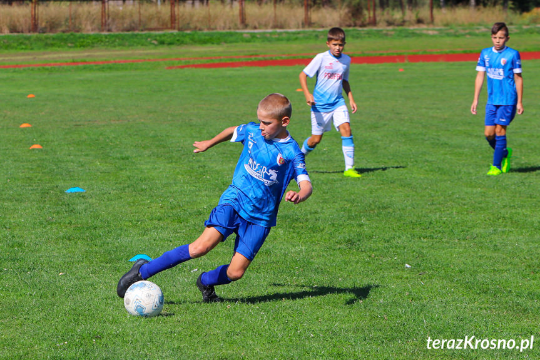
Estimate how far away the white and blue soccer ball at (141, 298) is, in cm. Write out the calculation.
Edges: (123, 298), (164, 298)
Real size ≈ 32.1 cm
Size in the image = 164 − 123 = 41 px
Focal length ≈ 1310 px
Distance = focal length × real size ÷ size in the image = 1310 × 32.1 ÷ 41 = 1025.6 cm
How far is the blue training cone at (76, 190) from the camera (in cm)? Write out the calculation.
Edges: (65, 191), (85, 190)
Real size ≈ 30.1 cm
Size in the image = √((85 − 65)² + (191 − 190)²) = 20 px
Distance = focal length × real size ÷ size in the image = 1310 × 30.1 ÷ 20 = 1971.5 cm
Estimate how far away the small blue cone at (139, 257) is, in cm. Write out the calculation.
Edges: (128, 260), (152, 259)
Real size ≈ 23.9 cm
Size in the image = √((152 − 128)² + (260 − 259)²) = 24 px
Distance = focal length × real size ÷ size in the image = 1310 × 23.9 ÷ 24 = 1304.5 cm
